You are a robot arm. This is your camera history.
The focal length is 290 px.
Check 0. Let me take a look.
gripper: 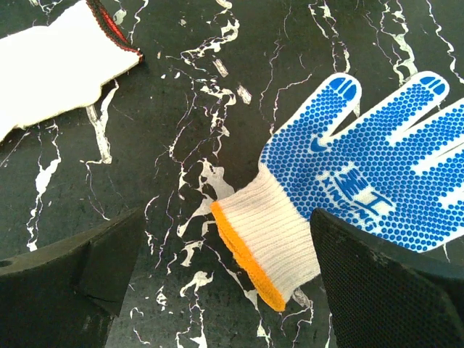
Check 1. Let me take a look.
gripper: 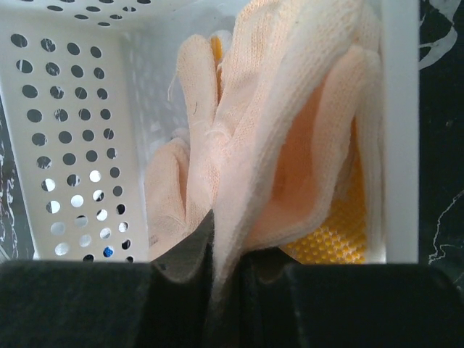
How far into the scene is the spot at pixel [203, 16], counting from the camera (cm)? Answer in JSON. {"result_cm": 16.7}
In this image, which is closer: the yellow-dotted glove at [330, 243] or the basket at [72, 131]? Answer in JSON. {"result": "yellow-dotted glove"}
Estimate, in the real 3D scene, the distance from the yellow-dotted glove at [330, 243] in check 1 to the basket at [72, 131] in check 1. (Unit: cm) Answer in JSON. {"result_cm": 18.5}
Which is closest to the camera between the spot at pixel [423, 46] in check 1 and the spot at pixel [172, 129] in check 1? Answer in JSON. {"result": "spot at pixel [423, 46] in check 1"}
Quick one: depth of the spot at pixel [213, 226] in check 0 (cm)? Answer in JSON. {"result_cm": 19.2}
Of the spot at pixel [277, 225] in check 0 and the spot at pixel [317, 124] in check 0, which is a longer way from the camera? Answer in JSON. {"result": "spot at pixel [317, 124] in check 0"}
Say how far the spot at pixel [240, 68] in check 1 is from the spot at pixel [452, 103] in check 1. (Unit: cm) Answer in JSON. {"result_cm": 8.7}
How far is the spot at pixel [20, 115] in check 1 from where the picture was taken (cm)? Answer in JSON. {"result_cm": 17.6}
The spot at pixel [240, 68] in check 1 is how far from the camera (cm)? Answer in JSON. {"result_cm": 12.3}
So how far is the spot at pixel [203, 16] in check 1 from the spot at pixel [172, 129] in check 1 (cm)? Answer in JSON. {"result_cm": 7.4}
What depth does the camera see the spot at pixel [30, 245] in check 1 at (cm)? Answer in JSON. {"result_cm": 43.9}
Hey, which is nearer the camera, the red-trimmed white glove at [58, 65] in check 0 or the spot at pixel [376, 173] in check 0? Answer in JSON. {"result": "spot at pixel [376, 173] in check 0"}
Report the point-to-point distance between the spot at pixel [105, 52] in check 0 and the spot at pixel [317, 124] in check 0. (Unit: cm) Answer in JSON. {"result_cm": 18.1}
